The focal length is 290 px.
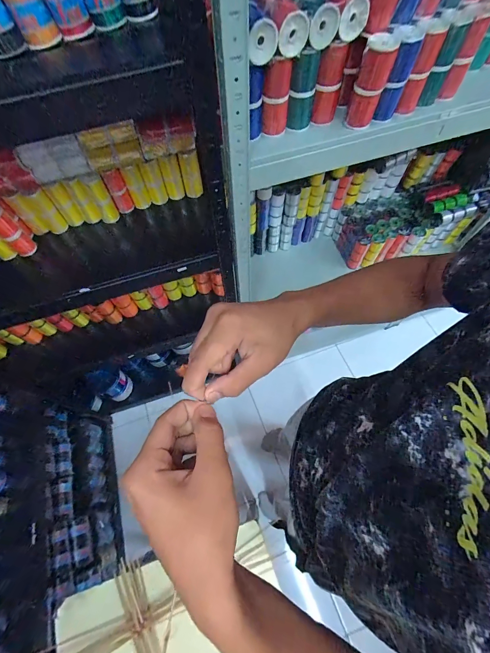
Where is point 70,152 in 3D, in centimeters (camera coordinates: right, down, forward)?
(-33.7, -33.5, 56.0)

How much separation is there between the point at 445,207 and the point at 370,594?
105.9 cm

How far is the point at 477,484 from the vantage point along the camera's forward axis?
19.3cm

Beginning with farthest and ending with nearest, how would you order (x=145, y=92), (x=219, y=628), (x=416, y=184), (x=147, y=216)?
1. (x=416, y=184)
2. (x=147, y=216)
3. (x=145, y=92)
4. (x=219, y=628)

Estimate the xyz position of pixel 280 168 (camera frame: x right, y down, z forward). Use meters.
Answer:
(0.059, -0.272, 0.512)

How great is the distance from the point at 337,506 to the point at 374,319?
22.9cm

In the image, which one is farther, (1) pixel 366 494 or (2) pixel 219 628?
(1) pixel 366 494

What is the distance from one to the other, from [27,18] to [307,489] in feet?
2.23

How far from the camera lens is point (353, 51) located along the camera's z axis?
45.4cm

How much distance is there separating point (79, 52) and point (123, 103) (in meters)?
0.13

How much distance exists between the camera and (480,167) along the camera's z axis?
0.93 metres

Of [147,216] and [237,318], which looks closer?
[237,318]

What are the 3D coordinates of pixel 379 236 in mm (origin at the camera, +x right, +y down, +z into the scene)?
(423, -286, 948)

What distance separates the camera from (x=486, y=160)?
92.1 cm

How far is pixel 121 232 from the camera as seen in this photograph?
29.45 inches

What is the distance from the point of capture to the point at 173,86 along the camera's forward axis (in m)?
0.47

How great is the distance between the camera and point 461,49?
473 mm

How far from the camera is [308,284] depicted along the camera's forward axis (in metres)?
1.22

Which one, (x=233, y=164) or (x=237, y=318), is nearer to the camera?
(x=237, y=318)

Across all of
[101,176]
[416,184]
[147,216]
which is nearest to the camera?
[101,176]

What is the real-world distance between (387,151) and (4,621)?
1.28m

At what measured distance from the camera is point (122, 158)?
60.8cm

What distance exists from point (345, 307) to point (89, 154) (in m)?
0.58
